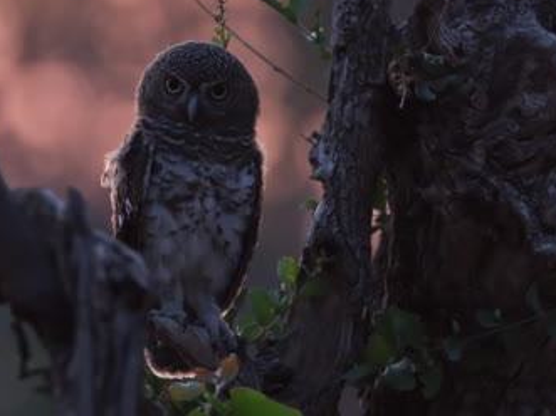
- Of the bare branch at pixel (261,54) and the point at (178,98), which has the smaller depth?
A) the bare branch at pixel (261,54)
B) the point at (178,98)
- A
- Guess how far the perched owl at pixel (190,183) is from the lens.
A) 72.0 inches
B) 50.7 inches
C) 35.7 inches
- C
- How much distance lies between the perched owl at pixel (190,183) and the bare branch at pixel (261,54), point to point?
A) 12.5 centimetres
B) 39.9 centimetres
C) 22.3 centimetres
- A
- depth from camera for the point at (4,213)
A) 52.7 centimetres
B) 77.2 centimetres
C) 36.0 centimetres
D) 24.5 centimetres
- A
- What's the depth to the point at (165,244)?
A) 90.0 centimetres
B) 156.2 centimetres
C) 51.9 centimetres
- A
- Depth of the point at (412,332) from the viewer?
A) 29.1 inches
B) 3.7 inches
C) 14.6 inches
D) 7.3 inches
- A
